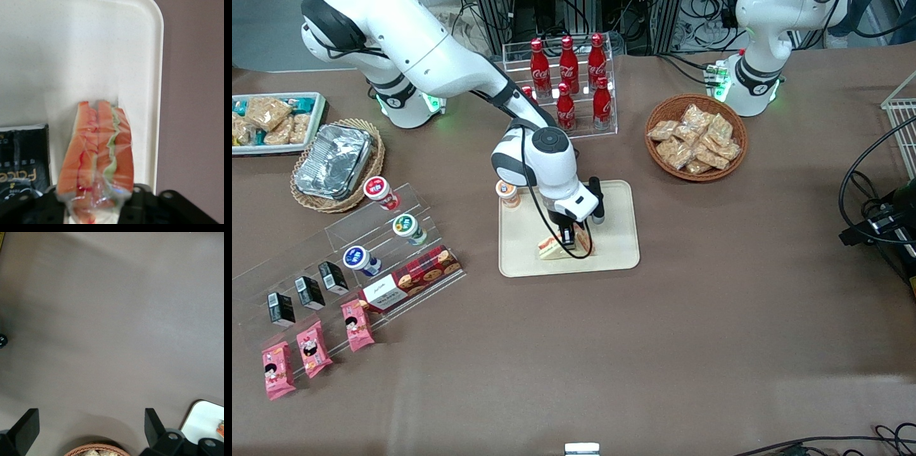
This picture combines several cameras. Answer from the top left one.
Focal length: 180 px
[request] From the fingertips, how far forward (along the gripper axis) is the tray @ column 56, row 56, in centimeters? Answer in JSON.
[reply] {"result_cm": 4.2}
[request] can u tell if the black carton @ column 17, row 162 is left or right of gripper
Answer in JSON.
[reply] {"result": "left"}
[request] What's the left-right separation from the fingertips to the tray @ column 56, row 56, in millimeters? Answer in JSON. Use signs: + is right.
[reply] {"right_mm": -50}
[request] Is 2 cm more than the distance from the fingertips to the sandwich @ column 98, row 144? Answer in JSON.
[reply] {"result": false}
